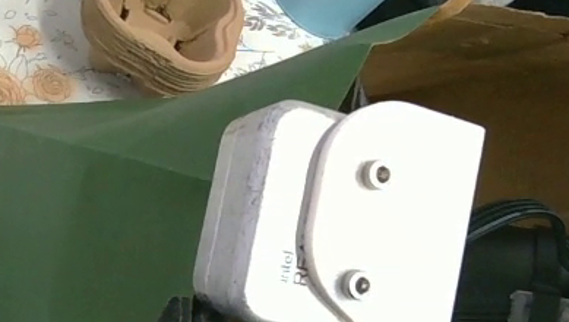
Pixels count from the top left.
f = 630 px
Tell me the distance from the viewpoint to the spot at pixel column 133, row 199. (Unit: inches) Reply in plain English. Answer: The spot at pixel column 133, row 199 sits 6.7 in from the camera.
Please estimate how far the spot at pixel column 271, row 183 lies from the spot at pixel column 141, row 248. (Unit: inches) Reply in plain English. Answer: The distance separating the spot at pixel column 271, row 183 and the spot at pixel column 141, row 248 is roughly 2.7 in.
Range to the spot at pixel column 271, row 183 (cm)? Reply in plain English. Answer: The estimated depth of the spot at pixel column 271, row 183 from the camera is 11.0 cm.
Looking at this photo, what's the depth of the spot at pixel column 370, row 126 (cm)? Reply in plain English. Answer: In camera coordinates, the spot at pixel column 370, row 126 has a depth of 11.6 cm.
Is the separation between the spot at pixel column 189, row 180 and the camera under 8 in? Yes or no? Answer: yes
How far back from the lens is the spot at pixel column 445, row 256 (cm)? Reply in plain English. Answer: The distance between the lens and the spot at pixel column 445, row 256 is 11.9 cm.
